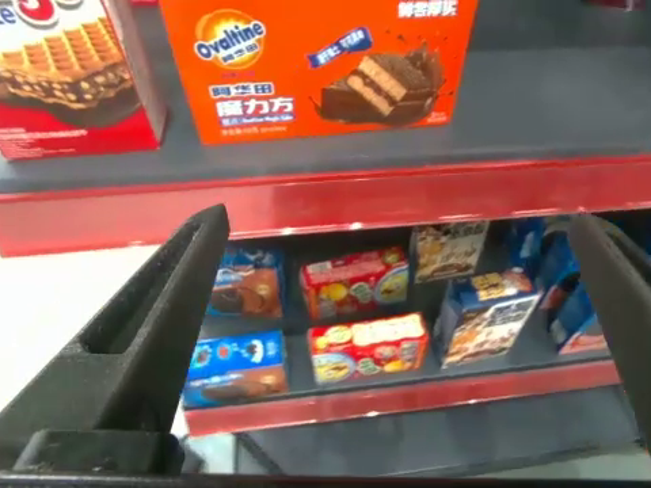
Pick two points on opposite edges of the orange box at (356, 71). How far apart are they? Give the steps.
Physical span: about 17.2 cm
Opposite edges: (179, 71), (460, 71)
Apparent span = 460 - 179 = 281 px
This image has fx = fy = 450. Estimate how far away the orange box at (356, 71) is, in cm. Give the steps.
Distance = focal length * physical span / apparent span = 450 * 17.2 / 281 = 27.5 cm
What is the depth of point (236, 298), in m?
0.656
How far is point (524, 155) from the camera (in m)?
0.309
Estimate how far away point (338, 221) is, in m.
0.308
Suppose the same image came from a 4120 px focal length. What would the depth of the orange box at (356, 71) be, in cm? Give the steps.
Distance = focal length * physical span / apparent span = 4120 * 17.2 / 281 = 252.2 cm
